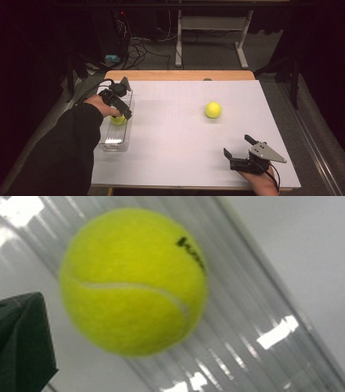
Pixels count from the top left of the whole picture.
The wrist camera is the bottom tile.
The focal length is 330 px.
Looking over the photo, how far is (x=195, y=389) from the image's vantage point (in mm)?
204

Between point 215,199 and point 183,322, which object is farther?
point 215,199

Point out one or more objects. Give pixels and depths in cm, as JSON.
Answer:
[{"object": "yellow tennis ball", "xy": [132, 282], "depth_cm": 13.0}]

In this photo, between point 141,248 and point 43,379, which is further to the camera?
point 141,248

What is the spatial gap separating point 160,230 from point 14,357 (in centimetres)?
8.0

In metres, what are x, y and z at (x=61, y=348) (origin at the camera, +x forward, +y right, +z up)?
(0.207, -0.068, -0.034)

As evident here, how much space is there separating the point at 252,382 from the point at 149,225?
4.69 inches

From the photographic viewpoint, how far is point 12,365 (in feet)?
0.245

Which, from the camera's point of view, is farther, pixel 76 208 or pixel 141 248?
pixel 76 208

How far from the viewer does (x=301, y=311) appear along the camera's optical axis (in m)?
0.191

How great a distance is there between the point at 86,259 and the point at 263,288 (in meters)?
0.103

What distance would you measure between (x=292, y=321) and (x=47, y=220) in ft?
0.499

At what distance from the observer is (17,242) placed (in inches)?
7.82

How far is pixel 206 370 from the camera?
0.202 metres

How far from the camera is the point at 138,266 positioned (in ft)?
0.428

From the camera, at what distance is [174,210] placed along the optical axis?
0.188 metres

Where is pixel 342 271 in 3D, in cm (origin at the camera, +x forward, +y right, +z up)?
(18.4, 9.8, 1.3)

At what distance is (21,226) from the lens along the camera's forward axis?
19.7cm
